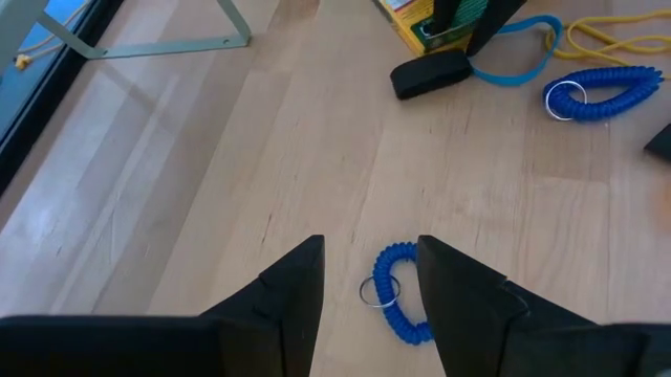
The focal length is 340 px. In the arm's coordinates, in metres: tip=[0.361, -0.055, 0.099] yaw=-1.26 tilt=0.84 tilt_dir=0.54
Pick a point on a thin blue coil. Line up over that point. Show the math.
Thin blue coil: pixel (415, 334)
Where the gripper would land: (401, 300)
Gap right in the image ≈ 0.007 m
Gap up in the image ≈ -0.020 m
Image right, in the arm's axes = (cos(yaw), sin(yaw)) = (cos(-1.26), sin(-1.26)) = (0.306, -0.952)
Image up, in the arm's axes = (-sin(yaw), cos(yaw)) = (0.952, 0.306)
Move = gap right × image right + gap up × image up = 0.007 × (0.306, -0.952) + (-0.020) × (0.952, 0.306) = (-0.017, -0.013) m
New position = tip + move = (0.361, -0.055) + (-0.017, -0.013) = (0.344, -0.068) m
Distance to move = √((-0.017)² + (-0.013)²) = 0.021 m
Lined up already (within 0.02 m)? 0.021 ≥ 0.02, so no
